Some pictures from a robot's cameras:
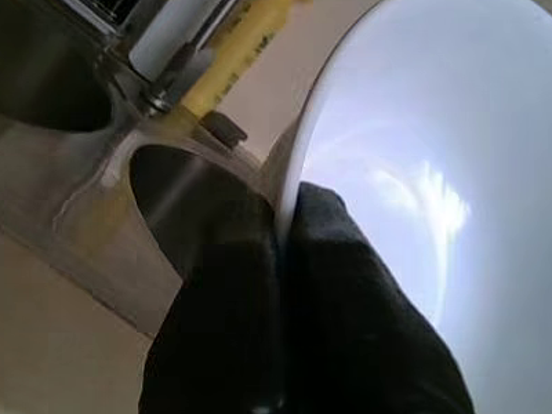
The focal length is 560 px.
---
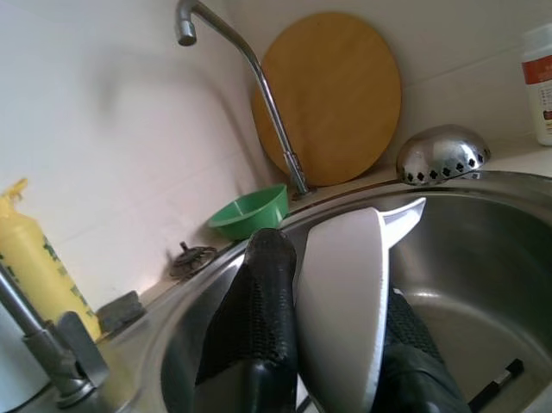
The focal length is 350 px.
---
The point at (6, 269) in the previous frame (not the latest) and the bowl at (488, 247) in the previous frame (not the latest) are 0.152 meters apart.
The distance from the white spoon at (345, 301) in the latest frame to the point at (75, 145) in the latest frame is 0.478 meters.
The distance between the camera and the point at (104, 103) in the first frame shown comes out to 0.490 meters.
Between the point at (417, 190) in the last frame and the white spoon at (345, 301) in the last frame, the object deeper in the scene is the point at (417, 190) in the last frame.
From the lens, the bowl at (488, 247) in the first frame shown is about 0.181 meters away.
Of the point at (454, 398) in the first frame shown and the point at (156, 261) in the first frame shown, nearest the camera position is the point at (454, 398) in the first frame shown.
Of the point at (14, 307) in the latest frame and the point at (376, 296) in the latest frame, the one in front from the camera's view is the point at (376, 296) in the latest frame.
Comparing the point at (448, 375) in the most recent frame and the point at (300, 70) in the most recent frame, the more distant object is the point at (300, 70) in the most recent frame.
